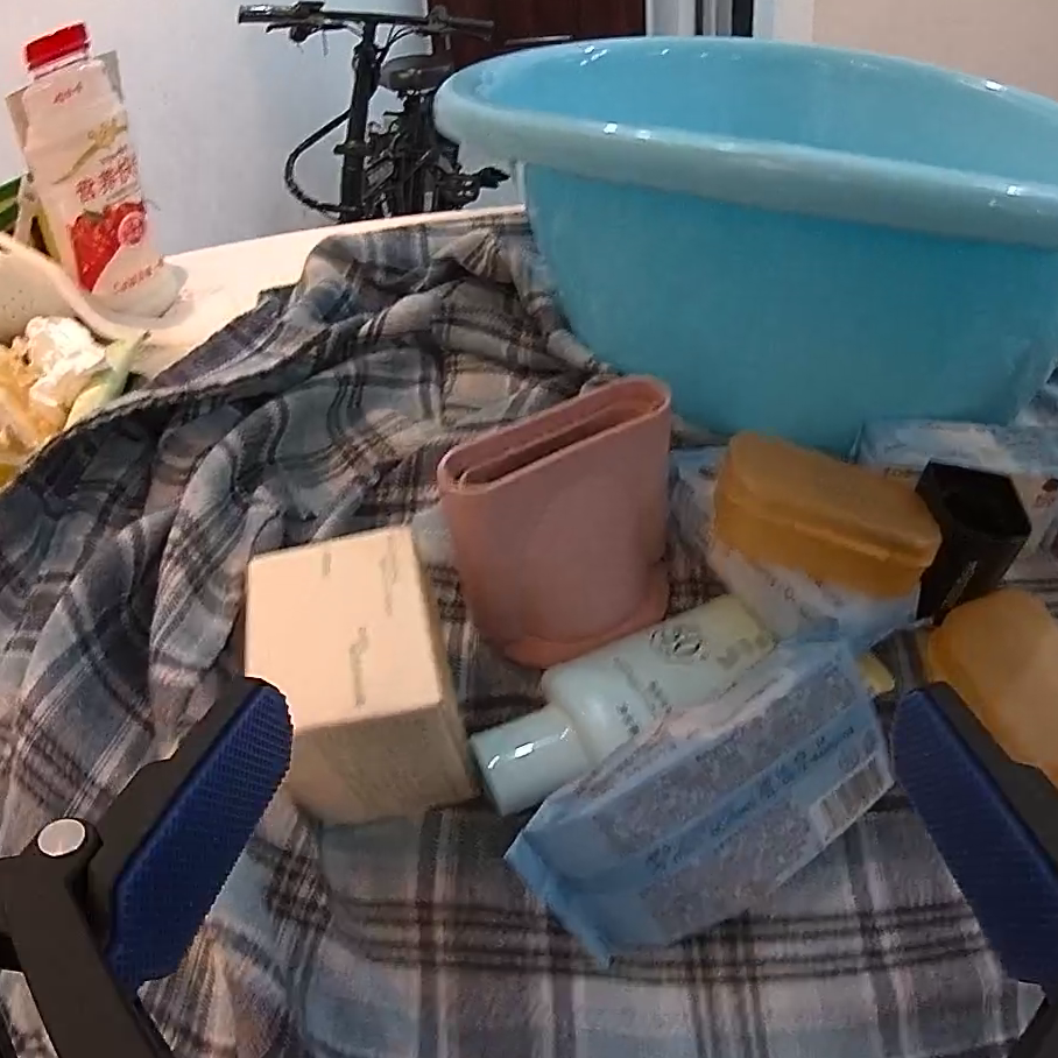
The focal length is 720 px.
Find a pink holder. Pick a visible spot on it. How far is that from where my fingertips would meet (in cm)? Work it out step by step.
Where the fingertips would meet: pixel (584, 664), depth ~ 13.1 cm
Pink holder: pixel (556, 516), depth ~ 17.0 cm
Forward = object depth - fingertip depth = 17.0 - 13.1 = 3.9 cm
Right of the fingertips ~ -0.7 cm
Down from the fingertips ~ -2.6 cm
Distance = sqrt(forward**2 + right**2 + down**2) = sqrt(3.9**2 + (-0.7)**2 + (-2.6)**2) = 4.7 cm
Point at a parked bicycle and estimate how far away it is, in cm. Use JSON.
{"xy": [359, 131], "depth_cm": 116.3}
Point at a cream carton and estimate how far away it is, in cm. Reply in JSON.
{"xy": [358, 668], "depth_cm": 13.7}
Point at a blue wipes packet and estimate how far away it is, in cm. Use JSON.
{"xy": [707, 808], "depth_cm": 13.1}
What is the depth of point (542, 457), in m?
0.175
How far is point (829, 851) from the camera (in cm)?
14.9
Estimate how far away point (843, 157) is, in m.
0.134
